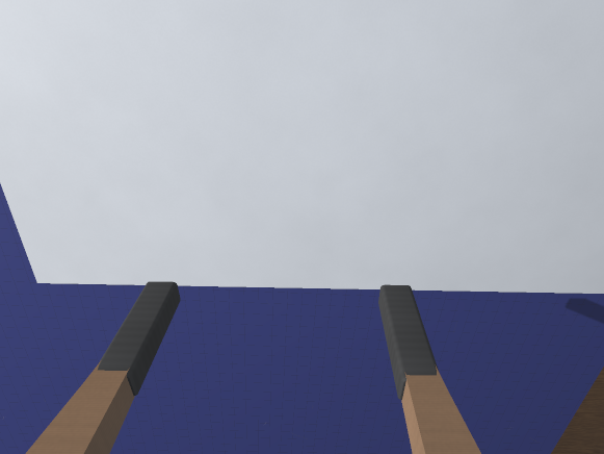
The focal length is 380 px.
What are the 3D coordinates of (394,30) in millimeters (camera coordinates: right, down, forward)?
(44, -93, 181)

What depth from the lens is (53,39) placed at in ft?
0.60

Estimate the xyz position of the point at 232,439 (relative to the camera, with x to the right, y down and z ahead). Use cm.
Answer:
(-6.0, 18.4, 32.8)

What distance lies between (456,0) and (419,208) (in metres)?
0.10

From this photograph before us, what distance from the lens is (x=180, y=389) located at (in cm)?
29.8

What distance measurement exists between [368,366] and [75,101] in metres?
0.25

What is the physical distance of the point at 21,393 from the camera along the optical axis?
29.9 centimetres

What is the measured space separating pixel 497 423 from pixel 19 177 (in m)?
0.39

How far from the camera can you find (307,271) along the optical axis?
24.4 cm

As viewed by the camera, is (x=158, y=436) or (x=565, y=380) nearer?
(x=565, y=380)

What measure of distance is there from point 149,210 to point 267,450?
0.795ft

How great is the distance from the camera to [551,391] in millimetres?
301

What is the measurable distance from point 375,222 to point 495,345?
14.4cm

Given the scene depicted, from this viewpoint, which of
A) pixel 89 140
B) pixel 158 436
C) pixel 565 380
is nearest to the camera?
pixel 89 140

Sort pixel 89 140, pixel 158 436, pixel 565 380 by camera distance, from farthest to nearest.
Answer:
pixel 158 436
pixel 565 380
pixel 89 140

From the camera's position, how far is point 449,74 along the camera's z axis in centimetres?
18.9

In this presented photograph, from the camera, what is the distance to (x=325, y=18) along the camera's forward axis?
17.8 cm

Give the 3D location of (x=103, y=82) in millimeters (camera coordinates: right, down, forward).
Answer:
(-98, -71, 192)

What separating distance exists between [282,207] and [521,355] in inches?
8.55

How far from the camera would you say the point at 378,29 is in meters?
0.18

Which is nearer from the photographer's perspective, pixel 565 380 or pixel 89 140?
pixel 89 140

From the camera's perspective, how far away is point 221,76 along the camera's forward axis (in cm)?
19.0
